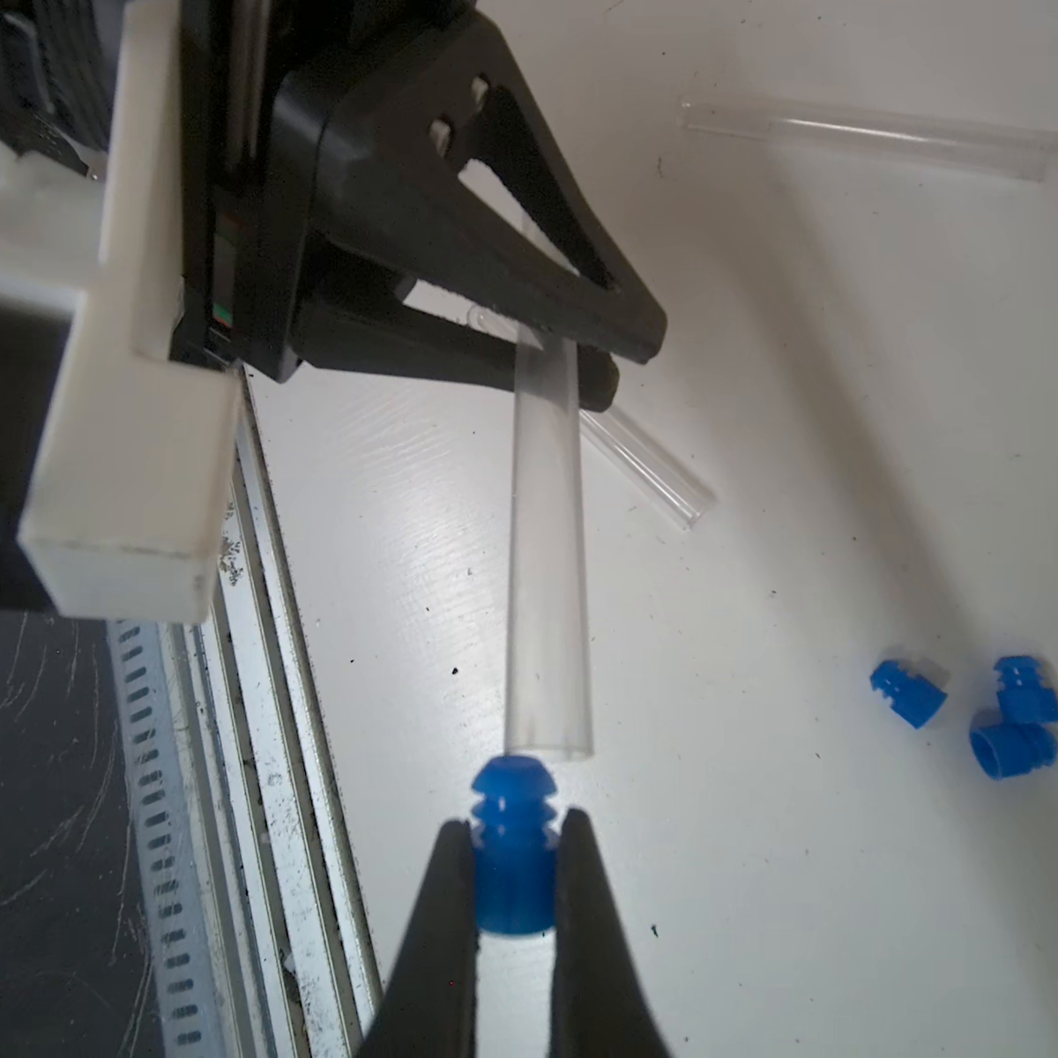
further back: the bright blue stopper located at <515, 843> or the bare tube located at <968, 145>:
the bare tube
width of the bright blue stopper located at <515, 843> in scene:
12 mm
